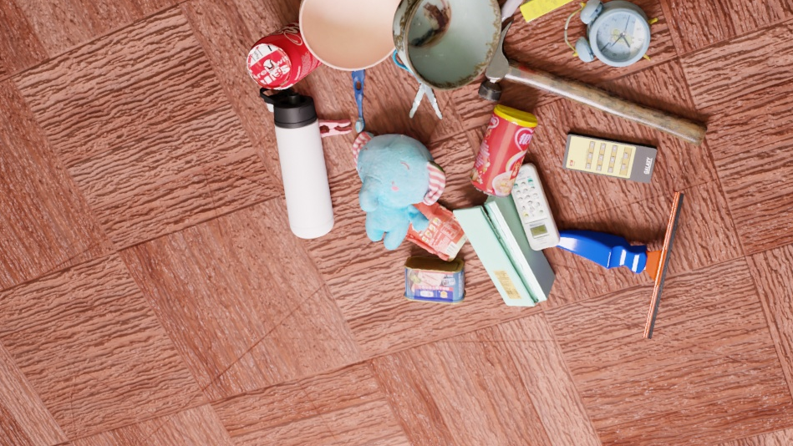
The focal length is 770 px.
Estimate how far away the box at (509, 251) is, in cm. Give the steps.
Opposite edges: (486, 199), (545, 300)
True size across the line of sight ≈ 18.2 cm
Size in the image = √((545 - 486)² + (300 - 199)²) = 117 px
Depth = focal length × true size / size in the image = 770 × 18.2 / 117 = 119.8 cm
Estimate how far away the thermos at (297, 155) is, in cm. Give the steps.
Opposite edges: (285, 89), (318, 237)
True size across the line of sight ≈ 23.6 cm
Size in the image = √((318 - 285)² + (237 - 89)²) = 152 px
Depth = focal length × true size / size in the image = 770 × 23.6 / 152 = 119.6 cm
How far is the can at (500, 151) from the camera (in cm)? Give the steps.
Opposite edges: (518, 109), (486, 194)
True size across the line of sight ≈ 13.3 cm
Size in the image = √((518 - 486)² + (194 - 109)²) = 91 px
Depth = focal length × true size / size in the image = 770 × 13.3 / 91 = 112.5 cm
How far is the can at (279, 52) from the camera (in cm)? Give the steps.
Opposite edges: (251, 77), (305, 44)
True size across the line of sight ≈ 9.0 cm
Size in the image = √((305 - 251)² + (77 - 44)²) = 63 px
Depth = focal length × true size / size in the image = 770 × 9.0 / 63 = 110.0 cm
